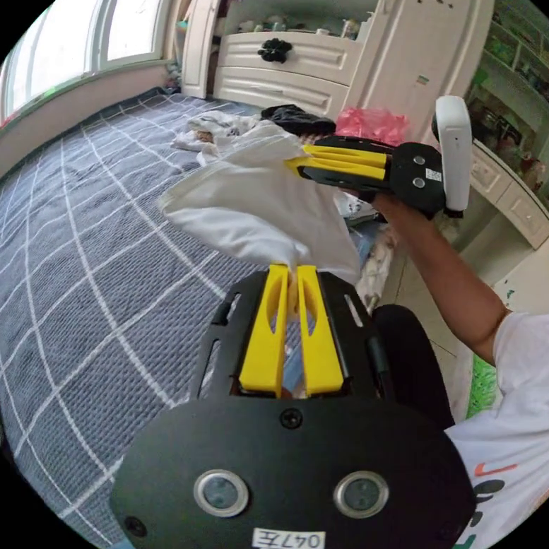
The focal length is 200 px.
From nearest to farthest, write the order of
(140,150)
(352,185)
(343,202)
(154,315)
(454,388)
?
1. (352,185)
2. (154,315)
3. (343,202)
4. (140,150)
5. (454,388)

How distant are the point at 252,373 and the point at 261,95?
1.214m

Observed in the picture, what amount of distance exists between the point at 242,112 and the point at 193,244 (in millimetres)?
941

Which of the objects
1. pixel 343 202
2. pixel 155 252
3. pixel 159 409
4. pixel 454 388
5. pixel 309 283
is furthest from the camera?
pixel 454 388

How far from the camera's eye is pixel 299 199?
0.182 meters

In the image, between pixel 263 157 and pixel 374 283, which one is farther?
pixel 374 283

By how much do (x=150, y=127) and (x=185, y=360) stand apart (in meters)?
1.053

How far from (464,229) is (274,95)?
56.27 inches

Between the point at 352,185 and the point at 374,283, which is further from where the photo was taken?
the point at 374,283

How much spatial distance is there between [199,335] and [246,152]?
9.49 inches

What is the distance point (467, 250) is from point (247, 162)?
1.579m

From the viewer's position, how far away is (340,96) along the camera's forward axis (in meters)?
0.591

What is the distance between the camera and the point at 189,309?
291 millimetres

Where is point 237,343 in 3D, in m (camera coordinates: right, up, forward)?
(-0.015, -0.027, 0.075)

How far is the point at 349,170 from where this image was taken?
14.9cm

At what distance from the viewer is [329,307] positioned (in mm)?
88

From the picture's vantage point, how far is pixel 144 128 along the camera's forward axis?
68.8 cm

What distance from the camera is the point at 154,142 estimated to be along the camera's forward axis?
0.596 metres

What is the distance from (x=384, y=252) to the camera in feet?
1.458

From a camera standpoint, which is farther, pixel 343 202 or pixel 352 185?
pixel 343 202

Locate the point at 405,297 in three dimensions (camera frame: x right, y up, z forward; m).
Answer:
(0.758, -0.144, 0.987)

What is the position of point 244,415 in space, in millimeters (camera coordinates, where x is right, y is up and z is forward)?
(-10, -40, 49)

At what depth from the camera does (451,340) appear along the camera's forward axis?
83.1 centimetres
